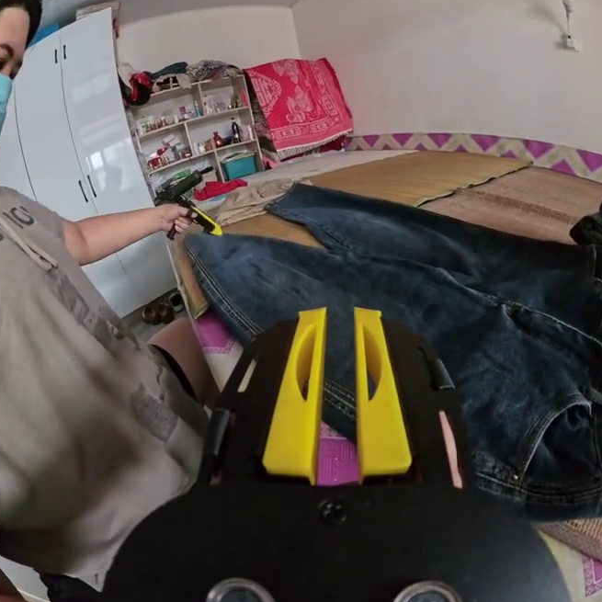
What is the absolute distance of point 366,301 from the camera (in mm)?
480

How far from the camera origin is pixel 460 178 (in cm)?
110.2

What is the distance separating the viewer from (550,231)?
1.701 feet

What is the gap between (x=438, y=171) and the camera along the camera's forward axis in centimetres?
129.6

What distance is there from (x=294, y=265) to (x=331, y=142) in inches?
125.86

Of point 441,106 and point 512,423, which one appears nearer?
point 512,423

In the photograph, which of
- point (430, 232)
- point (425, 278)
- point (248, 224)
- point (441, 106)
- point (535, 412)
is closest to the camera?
point (535, 412)

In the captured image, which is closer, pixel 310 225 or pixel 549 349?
pixel 549 349

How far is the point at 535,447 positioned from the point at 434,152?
2.644 m

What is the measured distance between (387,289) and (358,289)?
0.061 metres

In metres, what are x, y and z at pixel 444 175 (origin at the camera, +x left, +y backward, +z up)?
(-0.762, -1.199, 0.708)

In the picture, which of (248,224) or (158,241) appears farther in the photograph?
(158,241)

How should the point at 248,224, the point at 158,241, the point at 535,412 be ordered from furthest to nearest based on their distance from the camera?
the point at 158,241 > the point at 248,224 > the point at 535,412

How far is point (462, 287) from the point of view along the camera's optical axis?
392mm

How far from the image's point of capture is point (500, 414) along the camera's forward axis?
22.6cm

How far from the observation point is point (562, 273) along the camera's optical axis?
0.320m

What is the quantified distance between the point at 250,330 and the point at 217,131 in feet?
10.923

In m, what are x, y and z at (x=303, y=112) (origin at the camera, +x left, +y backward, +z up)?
(0.046, -2.760, 2.306)

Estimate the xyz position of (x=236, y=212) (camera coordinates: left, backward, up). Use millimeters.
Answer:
(303, -1165, 403)

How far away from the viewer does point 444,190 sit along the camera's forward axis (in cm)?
95.2

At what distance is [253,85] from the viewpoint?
248.2 cm

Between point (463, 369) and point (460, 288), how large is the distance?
0.165 metres

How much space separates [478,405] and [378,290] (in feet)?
0.936
